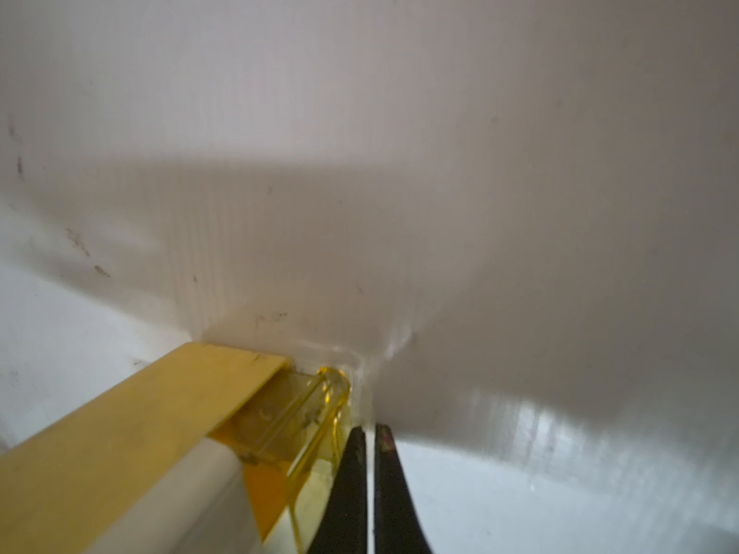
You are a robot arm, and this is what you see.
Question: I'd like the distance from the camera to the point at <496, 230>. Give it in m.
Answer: ~0.067 m.

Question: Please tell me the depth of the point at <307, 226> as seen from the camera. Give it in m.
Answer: ~0.081 m.

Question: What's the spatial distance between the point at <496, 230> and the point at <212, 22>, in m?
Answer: ~0.079 m.

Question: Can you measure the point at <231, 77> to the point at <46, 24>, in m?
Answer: ~0.066 m.

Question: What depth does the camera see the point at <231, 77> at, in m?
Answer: ~0.074 m.

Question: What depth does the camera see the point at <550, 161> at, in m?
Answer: ~0.060 m.

